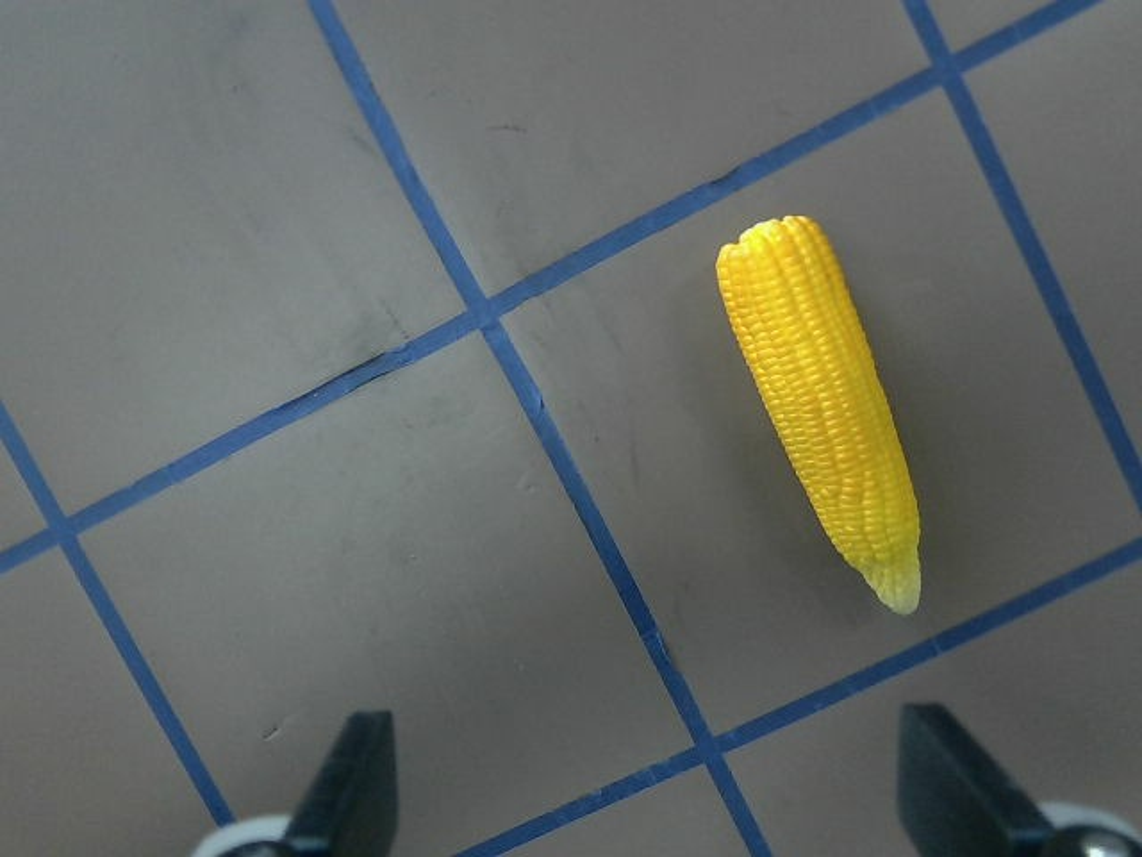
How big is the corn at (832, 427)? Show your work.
Real size: about 18.6 cm
Edge pixels: (759, 223), (899, 613)
Size in the image = sqrt((899 - 759)^2 + (613 - 223)^2) = 414 px
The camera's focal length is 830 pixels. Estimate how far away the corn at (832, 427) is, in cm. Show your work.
Distance from the camera = focal length * real size / size in the image = 830 * 18.6 / 414 = 37.3 cm
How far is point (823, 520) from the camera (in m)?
0.37
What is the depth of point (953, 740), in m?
0.13
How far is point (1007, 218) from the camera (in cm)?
38.1
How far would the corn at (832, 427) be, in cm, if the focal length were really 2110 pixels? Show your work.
Distance from the camera = focal length * real size / size in the image = 2110 * 18.6 / 414 = 94.8 cm
